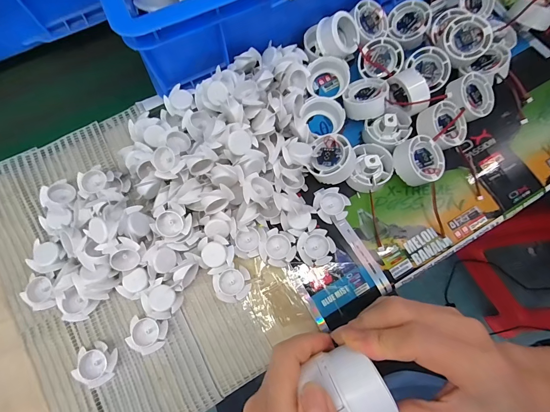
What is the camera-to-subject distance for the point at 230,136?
327 mm

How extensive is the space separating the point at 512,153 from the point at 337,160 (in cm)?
21.9

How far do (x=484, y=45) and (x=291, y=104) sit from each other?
0.802 ft

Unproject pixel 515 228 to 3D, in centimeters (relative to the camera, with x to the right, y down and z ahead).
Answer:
(56.6, 5.3, 73.4)

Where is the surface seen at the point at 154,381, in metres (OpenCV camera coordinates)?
(-0.123, 0.179, 0.314)

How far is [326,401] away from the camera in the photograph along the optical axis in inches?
6.37

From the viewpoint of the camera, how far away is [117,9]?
29.3 cm

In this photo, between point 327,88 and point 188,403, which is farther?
point 327,88

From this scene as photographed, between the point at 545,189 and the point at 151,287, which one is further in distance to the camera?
the point at 545,189

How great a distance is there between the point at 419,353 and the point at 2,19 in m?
0.55

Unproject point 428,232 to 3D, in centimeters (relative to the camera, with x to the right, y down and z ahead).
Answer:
(17.4, 3.0, 35.2)

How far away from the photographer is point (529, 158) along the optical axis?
0.38m

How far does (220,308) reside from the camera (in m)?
0.34

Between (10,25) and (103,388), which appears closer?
(103,388)

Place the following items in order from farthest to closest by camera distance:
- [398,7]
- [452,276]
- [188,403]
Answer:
[452,276], [398,7], [188,403]

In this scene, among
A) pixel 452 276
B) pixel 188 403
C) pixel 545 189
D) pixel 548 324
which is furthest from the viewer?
pixel 452 276

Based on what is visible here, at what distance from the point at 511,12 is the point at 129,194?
56.9 centimetres

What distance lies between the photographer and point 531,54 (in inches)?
17.38

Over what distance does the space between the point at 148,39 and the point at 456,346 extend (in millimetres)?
355

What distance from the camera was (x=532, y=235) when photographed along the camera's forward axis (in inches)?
27.85

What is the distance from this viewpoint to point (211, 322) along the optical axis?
1.086ft

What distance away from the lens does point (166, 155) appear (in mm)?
345

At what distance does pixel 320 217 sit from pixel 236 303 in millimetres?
133
